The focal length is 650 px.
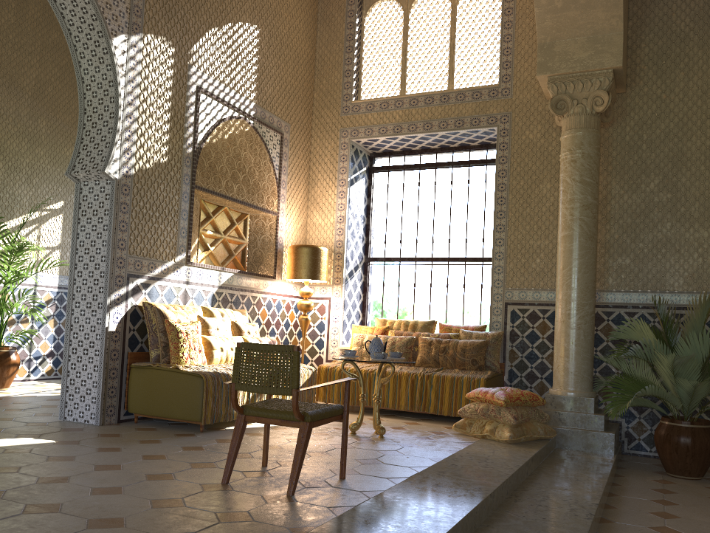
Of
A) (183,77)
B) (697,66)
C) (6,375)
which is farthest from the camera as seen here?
(6,375)

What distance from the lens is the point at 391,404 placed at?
33.8 ft

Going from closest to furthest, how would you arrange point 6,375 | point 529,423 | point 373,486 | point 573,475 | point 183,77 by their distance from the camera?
1. point 373,486
2. point 573,475
3. point 529,423
4. point 183,77
5. point 6,375

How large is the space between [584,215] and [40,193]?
10.4 meters

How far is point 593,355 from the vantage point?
9.74 m

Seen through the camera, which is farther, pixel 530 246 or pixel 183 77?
pixel 530 246

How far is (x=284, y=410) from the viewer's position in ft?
18.2

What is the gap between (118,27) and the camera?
840 centimetres

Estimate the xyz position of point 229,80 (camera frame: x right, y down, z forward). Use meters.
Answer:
(-2.01, -2.95, 10.54)

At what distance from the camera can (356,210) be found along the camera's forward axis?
42.4ft

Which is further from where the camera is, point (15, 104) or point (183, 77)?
point (15, 104)

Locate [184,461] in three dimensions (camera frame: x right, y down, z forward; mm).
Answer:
(-1653, 1889, 6249)

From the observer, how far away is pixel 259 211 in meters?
11.4

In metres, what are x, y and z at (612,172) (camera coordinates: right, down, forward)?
(4.12, -1.50, 10.59)

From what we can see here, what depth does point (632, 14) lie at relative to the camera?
35.2ft

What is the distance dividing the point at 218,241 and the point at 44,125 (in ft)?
17.8

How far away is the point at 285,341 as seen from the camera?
12.1 metres

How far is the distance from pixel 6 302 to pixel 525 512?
974 cm

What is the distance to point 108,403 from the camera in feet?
26.8

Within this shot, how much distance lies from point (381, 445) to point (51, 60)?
1082 centimetres

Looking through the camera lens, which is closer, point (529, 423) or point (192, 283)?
point (529, 423)

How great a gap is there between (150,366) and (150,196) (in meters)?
2.32

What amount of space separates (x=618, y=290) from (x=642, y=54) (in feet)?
12.3
